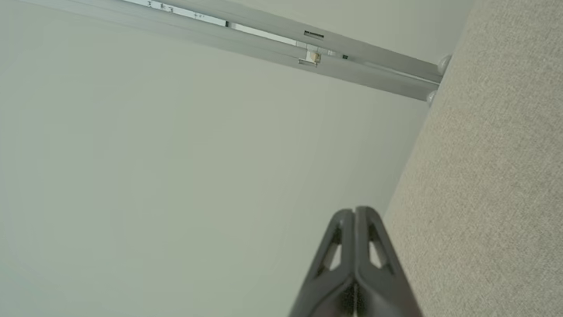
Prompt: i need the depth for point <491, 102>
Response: Somewhere near 283 mm.

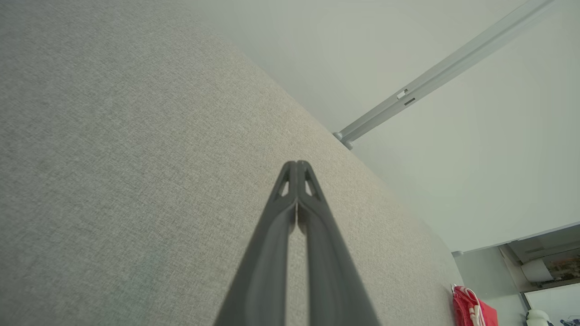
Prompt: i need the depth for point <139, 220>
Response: Somewhere near 162 mm.

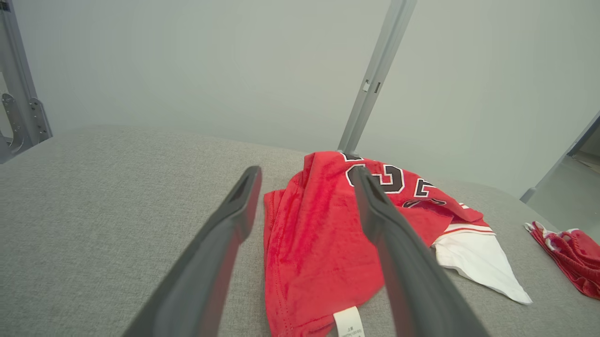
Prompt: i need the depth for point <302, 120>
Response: Somewhere near 739 mm.

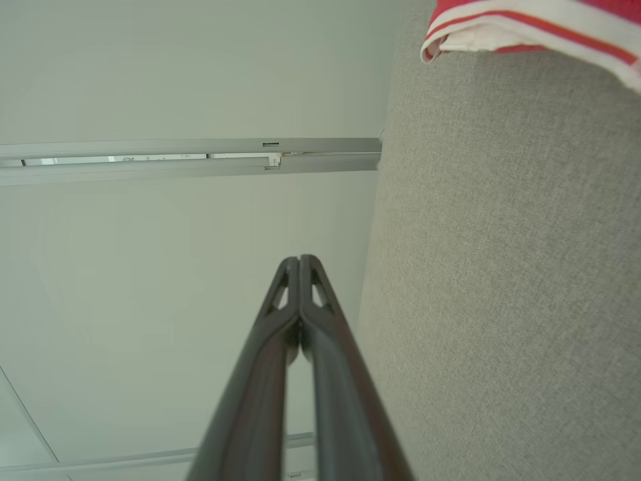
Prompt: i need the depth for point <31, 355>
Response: Somewhere near 658 mm.

